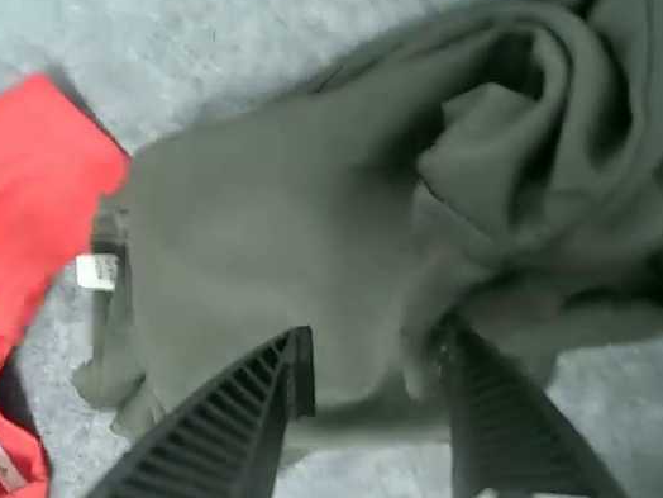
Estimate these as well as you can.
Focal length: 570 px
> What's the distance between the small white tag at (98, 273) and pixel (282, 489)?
roughly 12.5 centimeters
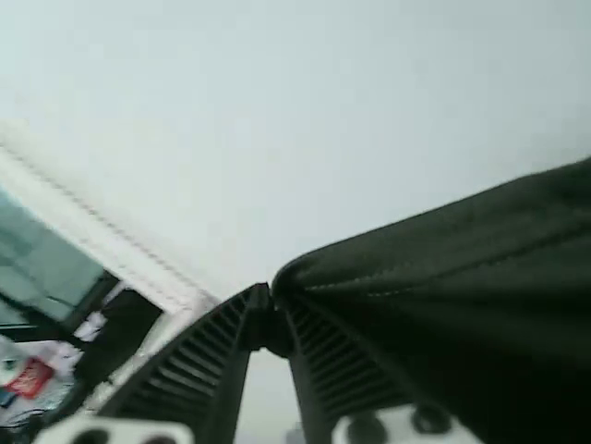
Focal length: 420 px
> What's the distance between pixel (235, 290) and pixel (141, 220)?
roughly 14.4 centimeters
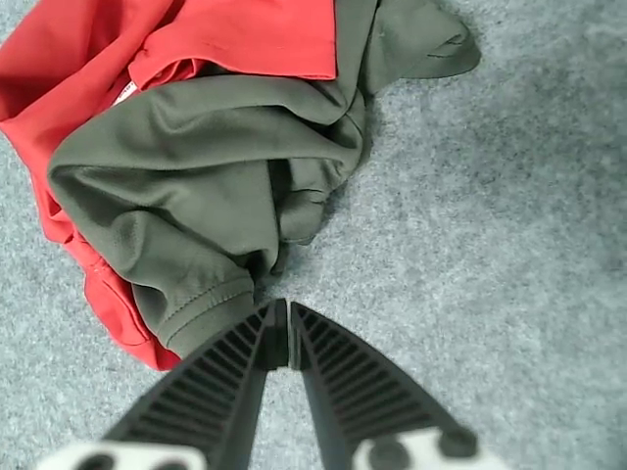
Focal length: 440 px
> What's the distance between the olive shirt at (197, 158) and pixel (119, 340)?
roughly 12.2 centimeters
